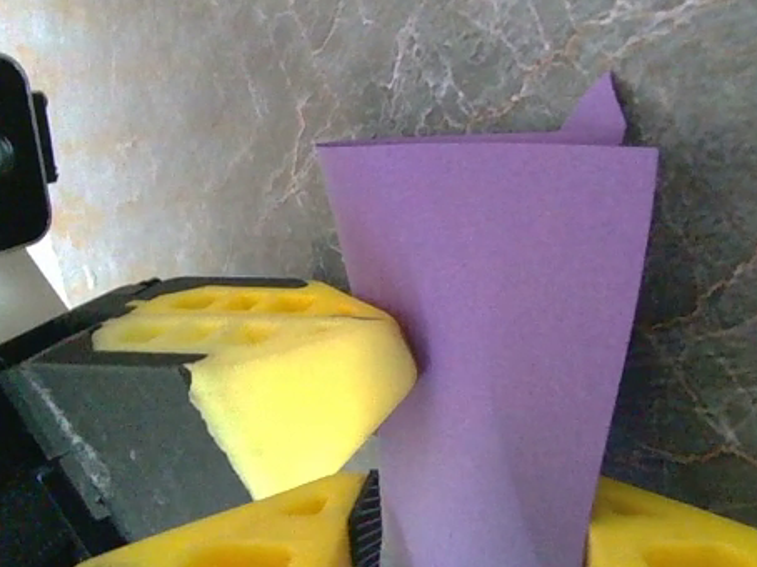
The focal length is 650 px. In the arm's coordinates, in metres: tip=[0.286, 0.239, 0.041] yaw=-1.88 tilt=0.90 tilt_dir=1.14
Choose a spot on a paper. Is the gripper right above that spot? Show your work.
Paper: at (501, 250)
Going straight down, the gripper lands at: (540, 462)
Gap right in the picture: about -0.013 m
Gap up in the picture: about 0.031 m
Picture right, in the arm's axes = (cos(yaw), sin(yaw)) = (cos(-1.88), sin(-1.88)) = (-0.304, -0.953)
Picture up, in the arm's axes = (-sin(yaw), cos(yaw)) = (0.953, -0.304)
Move = gap right * picture right + gap up * picture up = -0.013 * (-0.304, -0.953) + 0.031 * (0.953, -0.304) = (0.033, 0.003) m
Target = tip + move = (0.286, 0.239) + (0.033, 0.003) = (0.319, 0.242) m
Length of the move = sqrt(0.033^2 + 0.003^2) = 0.033 m
Lined up (within 0.02 m)? 0.033 >= 0.02, so no
